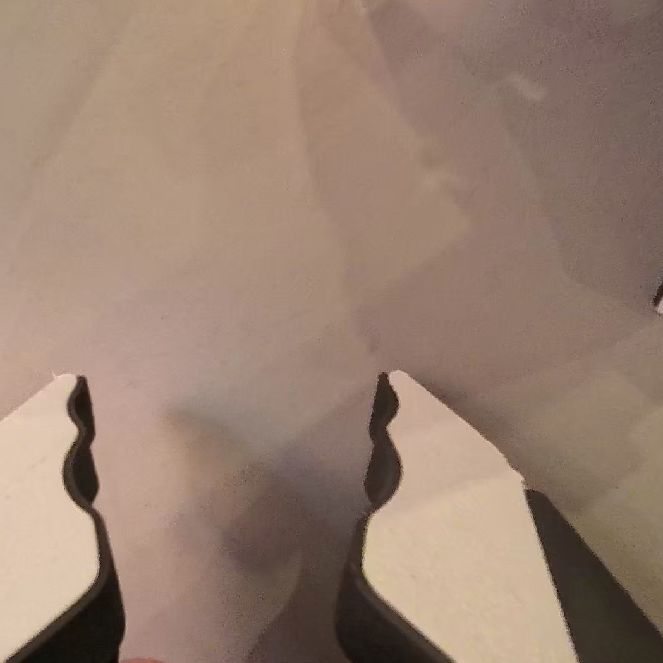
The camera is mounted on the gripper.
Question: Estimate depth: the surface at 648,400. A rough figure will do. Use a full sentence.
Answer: The range from the camera to the surface at 648,400 is 6 in.

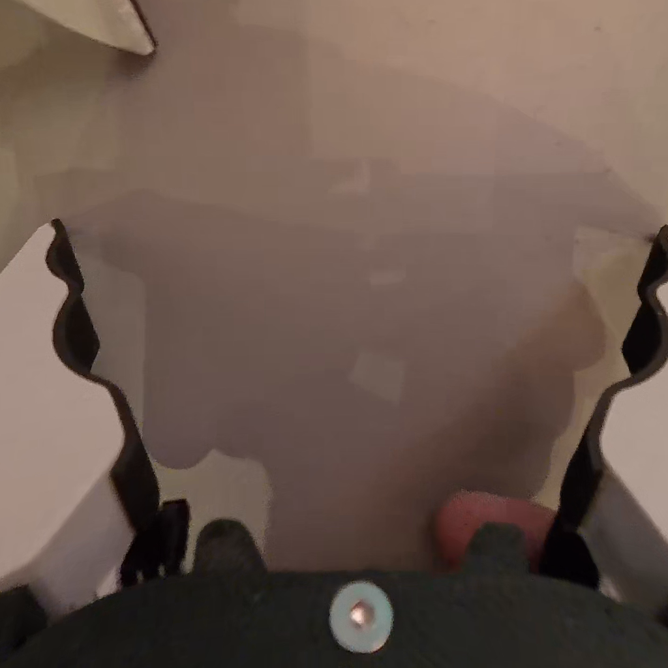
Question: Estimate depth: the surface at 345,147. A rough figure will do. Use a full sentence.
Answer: The range from the camera to the surface at 345,147 is 5 in.

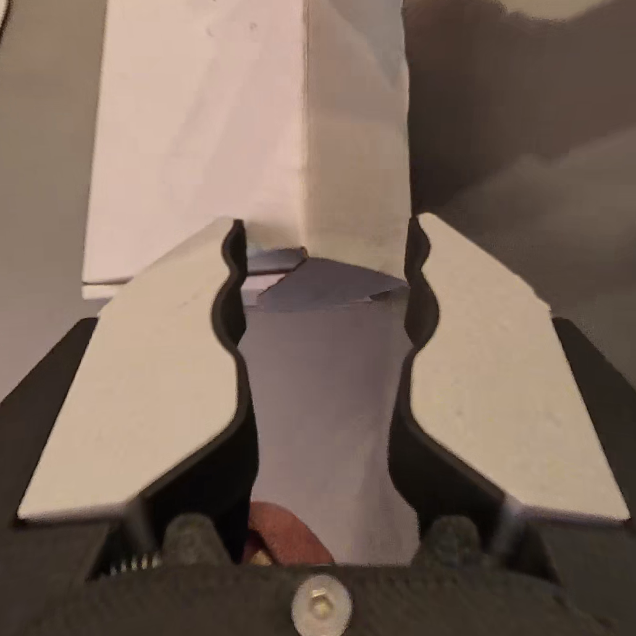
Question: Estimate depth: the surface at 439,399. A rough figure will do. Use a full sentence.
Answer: The range from the camera to the surface at 439,399 is 3 in.

